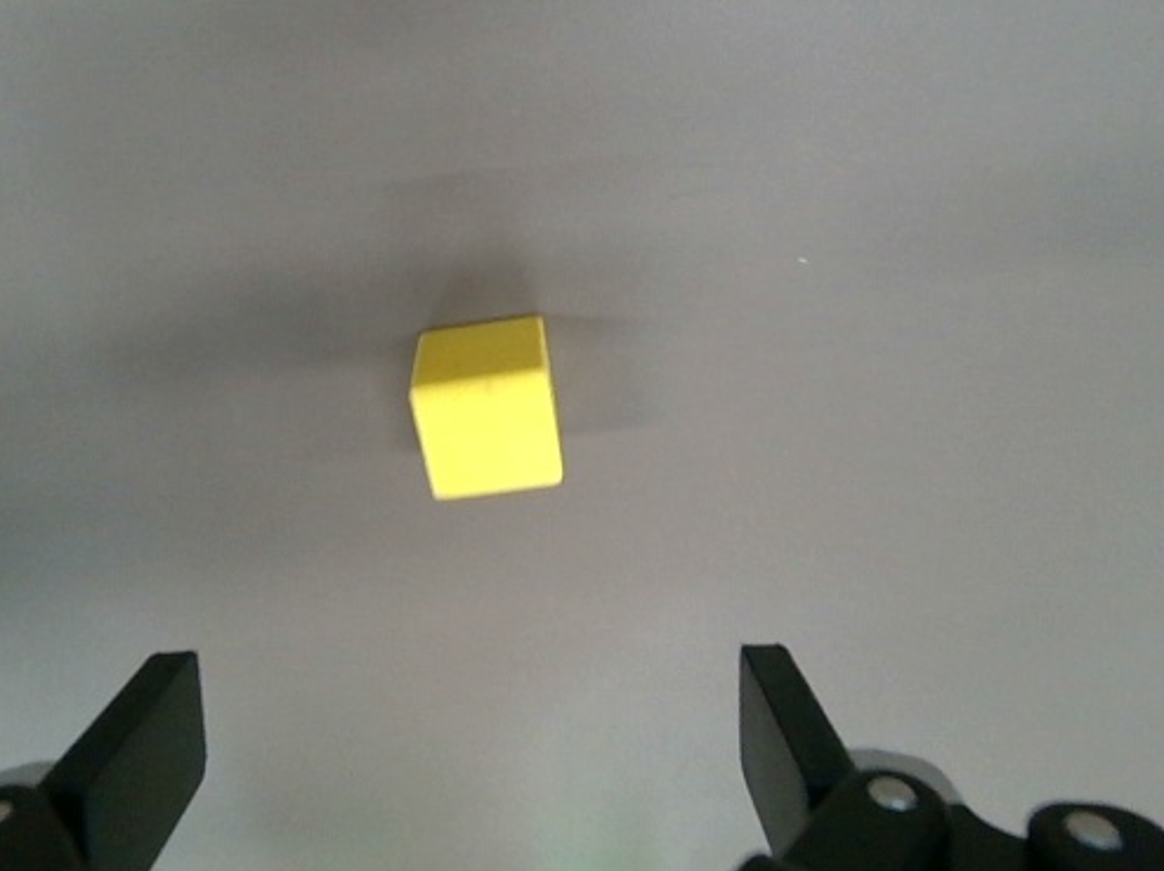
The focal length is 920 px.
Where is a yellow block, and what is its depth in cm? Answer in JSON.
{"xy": [482, 381], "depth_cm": 32.4}
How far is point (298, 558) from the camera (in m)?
0.416
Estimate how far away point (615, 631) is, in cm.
43.8
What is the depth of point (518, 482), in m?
0.340
